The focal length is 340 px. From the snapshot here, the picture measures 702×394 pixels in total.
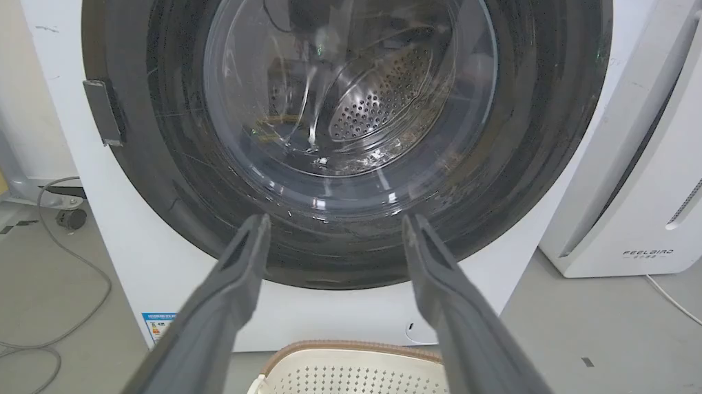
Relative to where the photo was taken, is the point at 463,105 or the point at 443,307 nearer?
the point at 443,307

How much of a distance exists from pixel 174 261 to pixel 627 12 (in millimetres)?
598

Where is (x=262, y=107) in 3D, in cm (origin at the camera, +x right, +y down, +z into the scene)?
(-10.2, -10.2, 38.4)

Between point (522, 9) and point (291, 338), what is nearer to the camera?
point (522, 9)

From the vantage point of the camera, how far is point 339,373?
49.1 centimetres

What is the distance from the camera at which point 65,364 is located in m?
0.555

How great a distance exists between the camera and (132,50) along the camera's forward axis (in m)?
0.289

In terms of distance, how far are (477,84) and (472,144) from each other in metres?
0.067

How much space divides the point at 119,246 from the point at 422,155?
0.412 m

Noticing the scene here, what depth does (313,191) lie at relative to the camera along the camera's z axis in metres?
0.444

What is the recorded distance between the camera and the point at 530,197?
398 millimetres

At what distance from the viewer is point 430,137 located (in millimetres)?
438

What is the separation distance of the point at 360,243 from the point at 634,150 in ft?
2.019

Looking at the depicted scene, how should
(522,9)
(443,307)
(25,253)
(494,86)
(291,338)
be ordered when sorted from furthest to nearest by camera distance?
(25,253) > (291,338) > (494,86) > (522,9) > (443,307)

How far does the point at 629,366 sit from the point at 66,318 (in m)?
1.122

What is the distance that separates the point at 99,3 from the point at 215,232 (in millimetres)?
243

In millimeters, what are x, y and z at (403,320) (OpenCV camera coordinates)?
(87, 211, 569)

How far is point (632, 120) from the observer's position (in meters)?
0.649

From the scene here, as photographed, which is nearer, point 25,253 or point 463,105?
point 463,105

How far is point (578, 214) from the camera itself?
79.1 cm

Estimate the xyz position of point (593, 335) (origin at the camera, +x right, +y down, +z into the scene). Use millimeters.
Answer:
(516, 297, 708)

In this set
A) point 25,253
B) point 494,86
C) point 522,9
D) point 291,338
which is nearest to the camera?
point 522,9

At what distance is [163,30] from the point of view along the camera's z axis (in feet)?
0.953
